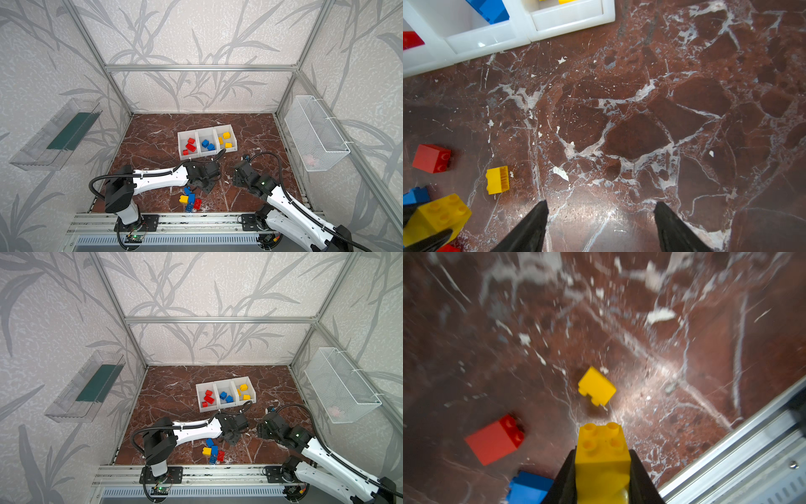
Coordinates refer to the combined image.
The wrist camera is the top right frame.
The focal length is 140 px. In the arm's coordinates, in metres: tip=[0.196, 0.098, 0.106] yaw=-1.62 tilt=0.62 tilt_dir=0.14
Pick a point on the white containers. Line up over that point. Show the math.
White containers: at (490, 41)
Going straight down, the gripper lands at: (608, 176)
Gap right in the image ≈ -0.155 m
Gap up in the image ≈ 0.173 m
Image right, in the arm's axes = (cos(yaw), sin(yaw)) = (cos(-1.62), sin(-1.62)) = (-0.049, -0.999)
Image up, in the arm's axes = (-sin(yaw), cos(yaw)) = (0.999, -0.049)
Move = gap right × image right + gap up × image up = -0.155 × (-0.049, -0.999) + 0.173 × (0.999, -0.049) = (0.180, 0.146) m
New position = tip + move = (0.196, 0.098) + (0.180, 0.146) = (0.376, 0.244) m
Length of the move = √(0.180² + 0.146²) = 0.232 m
Lined up already (within 0.02 m)? 0.232 ≥ 0.02, so no
